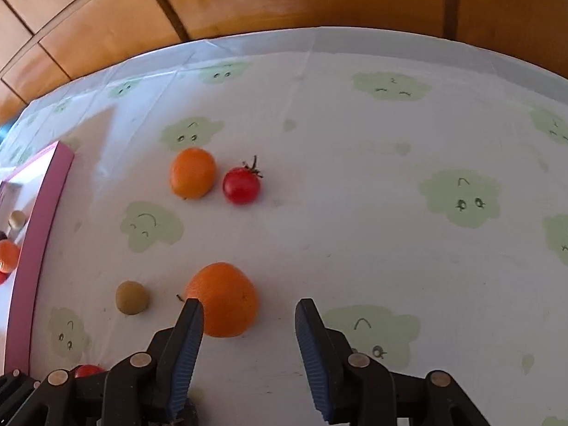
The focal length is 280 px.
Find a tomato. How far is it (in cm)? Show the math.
Location: (240, 185)
Edge pixels: (224, 194), (261, 175)
Size in the image = sqrt((261 - 224)^2 + (194 - 175)^2) = 42 px
Physical size ≈ 2.8 cm
Depth = focal length * physical size / size in the image = 280 * 2.8 / 42 = 18.7 cm
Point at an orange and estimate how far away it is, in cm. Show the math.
Location: (227, 296)
Edge pixels: (205, 266), (241, 332)
Size in the image = sqrt((241 - 205)^2 + (332 - 266)^2) = 75 px
Physical size ≈ 4.1 cm
Depth = focal length * physical size / size in the image = 280 * 4.1 / 75 = 15.3 cm
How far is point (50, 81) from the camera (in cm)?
54.7
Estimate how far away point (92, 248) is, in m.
0.234
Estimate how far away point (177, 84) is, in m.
0.304
